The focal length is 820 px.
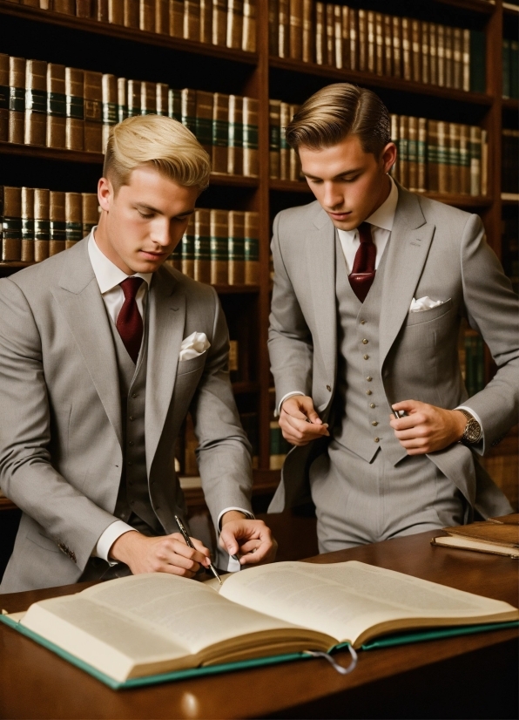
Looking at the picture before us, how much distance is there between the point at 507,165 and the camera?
3.72 metres

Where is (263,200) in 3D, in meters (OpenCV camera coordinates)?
(0.01, -0.59, 3.07)

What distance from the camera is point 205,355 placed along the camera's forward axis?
6.33 ft

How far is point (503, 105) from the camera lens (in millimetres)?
3697

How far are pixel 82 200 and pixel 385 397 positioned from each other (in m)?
1.30

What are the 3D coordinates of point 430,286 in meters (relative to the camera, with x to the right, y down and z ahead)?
(0.42, -0.18, 2.02)

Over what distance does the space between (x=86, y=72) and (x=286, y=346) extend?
120 cm

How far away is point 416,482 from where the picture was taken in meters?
1.98

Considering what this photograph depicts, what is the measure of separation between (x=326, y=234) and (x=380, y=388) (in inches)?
16.7

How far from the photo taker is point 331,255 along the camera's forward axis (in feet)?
6.84

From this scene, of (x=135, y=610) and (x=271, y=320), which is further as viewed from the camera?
(x=271, y=320)

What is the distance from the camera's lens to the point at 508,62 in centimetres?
374

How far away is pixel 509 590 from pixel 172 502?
833mm

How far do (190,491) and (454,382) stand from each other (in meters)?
1.11

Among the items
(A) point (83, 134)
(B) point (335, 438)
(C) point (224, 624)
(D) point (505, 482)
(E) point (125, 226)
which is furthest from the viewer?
(D) point (505, 482)

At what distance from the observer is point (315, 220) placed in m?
2.16

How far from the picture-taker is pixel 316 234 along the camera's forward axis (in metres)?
2.14

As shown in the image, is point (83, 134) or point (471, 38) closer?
point (83, 134)

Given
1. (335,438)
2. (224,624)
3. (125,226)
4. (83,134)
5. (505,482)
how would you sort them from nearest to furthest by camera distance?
(224,624) < (125,226) < (335,438) < (83,134) < (505,482)

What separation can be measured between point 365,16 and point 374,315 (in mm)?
1776

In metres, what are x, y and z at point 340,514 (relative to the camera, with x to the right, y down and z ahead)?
(0.20, 0.39, 2.06)

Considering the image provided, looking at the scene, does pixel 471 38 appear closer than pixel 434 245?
No

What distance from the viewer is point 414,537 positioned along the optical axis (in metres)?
1.70
